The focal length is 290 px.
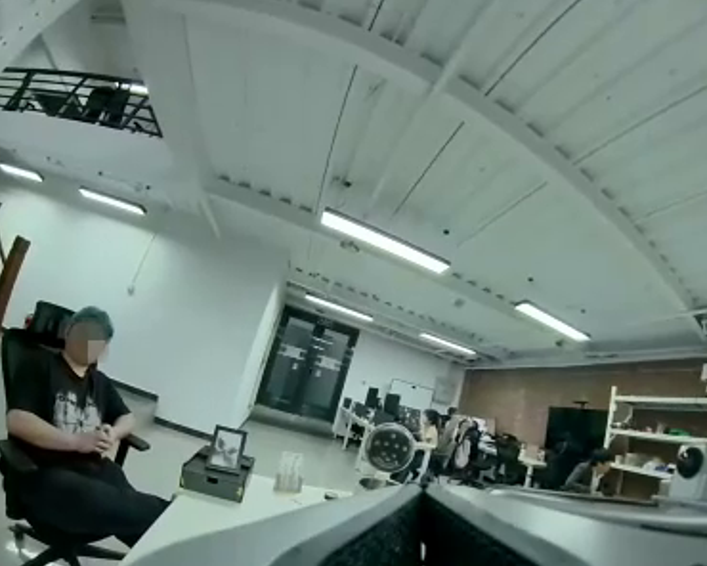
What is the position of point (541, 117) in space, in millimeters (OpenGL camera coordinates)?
(1029, 1040, -1422)

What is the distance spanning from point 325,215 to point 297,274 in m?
2.784

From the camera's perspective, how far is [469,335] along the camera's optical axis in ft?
16.037

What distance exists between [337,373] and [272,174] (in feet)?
10.864

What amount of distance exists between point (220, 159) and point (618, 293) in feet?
14.524

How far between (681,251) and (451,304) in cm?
314.4

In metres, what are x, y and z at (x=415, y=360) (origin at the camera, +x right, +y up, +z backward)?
(1.072, -1.354, -4.877)

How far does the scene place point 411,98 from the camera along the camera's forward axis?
171.5 cm

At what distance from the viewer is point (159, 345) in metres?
3.702

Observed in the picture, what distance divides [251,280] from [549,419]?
5.085 meters

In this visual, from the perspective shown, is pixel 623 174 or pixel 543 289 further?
pixel 543 289

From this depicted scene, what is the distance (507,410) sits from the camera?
446.3cm

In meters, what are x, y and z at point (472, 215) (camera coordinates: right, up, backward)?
(1.024, 0.636, -2.438)

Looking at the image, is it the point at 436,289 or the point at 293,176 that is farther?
the point at 436,289

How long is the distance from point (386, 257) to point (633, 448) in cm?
416.4

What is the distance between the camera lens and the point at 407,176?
234.3cm

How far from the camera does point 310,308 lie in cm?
520.4

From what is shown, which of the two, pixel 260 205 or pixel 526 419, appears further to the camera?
pixel 526 419

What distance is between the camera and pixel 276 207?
3245mm

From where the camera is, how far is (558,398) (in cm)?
370.0

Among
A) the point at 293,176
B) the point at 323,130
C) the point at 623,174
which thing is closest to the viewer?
the point at 623,174

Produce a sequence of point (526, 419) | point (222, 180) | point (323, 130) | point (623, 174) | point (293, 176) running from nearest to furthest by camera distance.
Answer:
point (623, 174) < point (323, 130) < point (293, 176) < point (222, 180) < point (526, 419)

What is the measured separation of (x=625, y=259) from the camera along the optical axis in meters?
1.932
